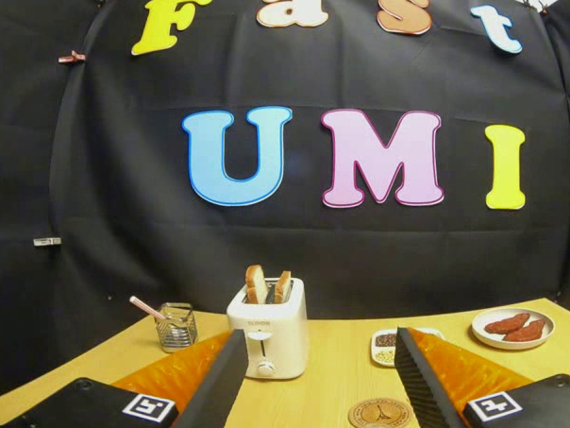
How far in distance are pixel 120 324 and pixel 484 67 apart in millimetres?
1539

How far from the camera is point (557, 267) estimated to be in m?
0.791

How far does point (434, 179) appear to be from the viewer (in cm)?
78.3

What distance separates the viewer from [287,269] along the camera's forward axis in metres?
0.812

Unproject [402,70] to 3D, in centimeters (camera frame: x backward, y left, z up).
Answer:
(-77.3, -33.3, 48.8)

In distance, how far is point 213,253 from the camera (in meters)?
0.819

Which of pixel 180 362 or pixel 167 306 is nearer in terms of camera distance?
pixel 180 362

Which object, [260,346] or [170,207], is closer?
[260,346]

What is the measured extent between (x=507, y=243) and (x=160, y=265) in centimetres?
105.3

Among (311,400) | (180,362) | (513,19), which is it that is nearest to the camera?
(180,362)

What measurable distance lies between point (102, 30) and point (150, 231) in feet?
2.879

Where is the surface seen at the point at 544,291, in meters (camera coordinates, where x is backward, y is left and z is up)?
(-0.796, -0.926, -0.340)

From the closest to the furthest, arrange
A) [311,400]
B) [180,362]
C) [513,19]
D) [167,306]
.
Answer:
[180,362] → [311,400] → [167,306] → [513,19]

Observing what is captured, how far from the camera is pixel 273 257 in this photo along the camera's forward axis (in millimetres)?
812

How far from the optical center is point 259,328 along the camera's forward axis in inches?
17.53

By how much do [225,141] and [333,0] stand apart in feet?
2.110

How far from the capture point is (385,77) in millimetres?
776

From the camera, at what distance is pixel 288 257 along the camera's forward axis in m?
0.810

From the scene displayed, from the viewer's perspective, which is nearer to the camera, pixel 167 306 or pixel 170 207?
pixel 167 306

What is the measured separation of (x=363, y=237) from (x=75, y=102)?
1.047m

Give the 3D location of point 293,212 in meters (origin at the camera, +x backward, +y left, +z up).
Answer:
(-0.802, -0.020, 0.005)

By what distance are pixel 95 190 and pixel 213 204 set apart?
1.297 ft

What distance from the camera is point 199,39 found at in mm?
791
